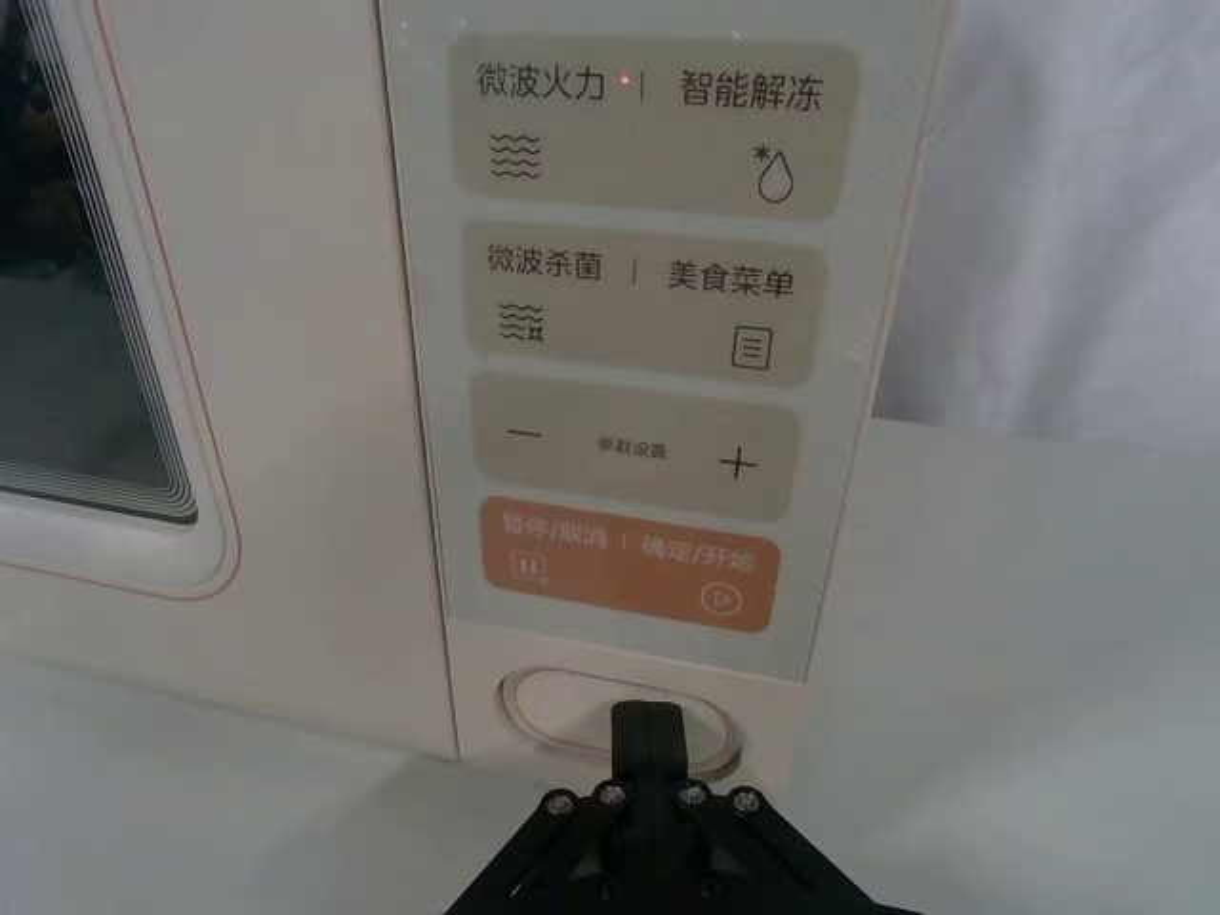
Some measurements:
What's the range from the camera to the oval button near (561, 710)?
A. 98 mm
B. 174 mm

B.

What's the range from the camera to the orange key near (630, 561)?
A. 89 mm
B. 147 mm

B.

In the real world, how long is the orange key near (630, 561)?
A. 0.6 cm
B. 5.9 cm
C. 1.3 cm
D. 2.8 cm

B.

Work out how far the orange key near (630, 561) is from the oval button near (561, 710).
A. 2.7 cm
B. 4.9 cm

B.

